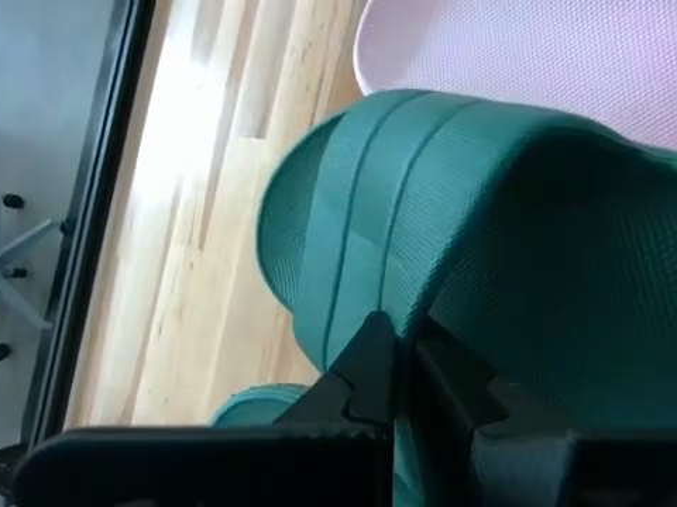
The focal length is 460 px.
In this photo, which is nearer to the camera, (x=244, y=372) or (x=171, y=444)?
(x=171, y=444)

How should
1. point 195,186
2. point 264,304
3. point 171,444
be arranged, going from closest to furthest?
point 171,444
point 264,304
point 195,186

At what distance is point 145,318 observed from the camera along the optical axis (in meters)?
0.461

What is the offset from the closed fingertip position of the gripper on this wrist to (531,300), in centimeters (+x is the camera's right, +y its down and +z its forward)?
(3.3, -0.8, 0.6)

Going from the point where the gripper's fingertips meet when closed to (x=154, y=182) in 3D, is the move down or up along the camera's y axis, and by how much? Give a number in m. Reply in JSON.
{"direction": "up", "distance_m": 0.092}

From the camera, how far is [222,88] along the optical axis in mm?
447

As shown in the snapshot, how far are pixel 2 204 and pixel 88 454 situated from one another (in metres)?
2.383

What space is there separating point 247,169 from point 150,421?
25.9 cm

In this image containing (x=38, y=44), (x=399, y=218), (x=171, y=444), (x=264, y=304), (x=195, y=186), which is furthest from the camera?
(x=38, y=44)

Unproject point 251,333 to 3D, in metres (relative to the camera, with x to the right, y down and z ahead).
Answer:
(-0.075, 0.070, 0.405)

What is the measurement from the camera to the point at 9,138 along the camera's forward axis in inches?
83.29

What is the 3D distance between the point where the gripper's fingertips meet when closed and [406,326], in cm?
1.9

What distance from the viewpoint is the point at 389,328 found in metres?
0.093

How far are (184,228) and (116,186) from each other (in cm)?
10.9

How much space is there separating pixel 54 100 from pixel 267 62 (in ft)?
6.578

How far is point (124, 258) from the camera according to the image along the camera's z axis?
48.1 cm

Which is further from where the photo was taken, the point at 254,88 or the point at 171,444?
the point at 254,88

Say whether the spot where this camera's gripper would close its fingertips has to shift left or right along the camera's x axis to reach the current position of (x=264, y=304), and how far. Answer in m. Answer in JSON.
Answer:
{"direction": "left", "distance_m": 0.080}

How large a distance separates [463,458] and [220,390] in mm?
385

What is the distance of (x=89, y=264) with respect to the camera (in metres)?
0.496

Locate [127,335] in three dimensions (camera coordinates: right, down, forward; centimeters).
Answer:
(-21.2, 8.3, 47.0)

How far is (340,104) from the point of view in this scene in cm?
38.8

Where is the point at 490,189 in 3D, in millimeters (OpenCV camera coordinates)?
(28, -12, 82)

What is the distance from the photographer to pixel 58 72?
2012 mm

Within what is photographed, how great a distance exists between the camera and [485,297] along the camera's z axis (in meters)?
0.115

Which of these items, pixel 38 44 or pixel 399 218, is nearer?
pixel 399 218

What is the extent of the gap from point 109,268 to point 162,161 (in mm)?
127
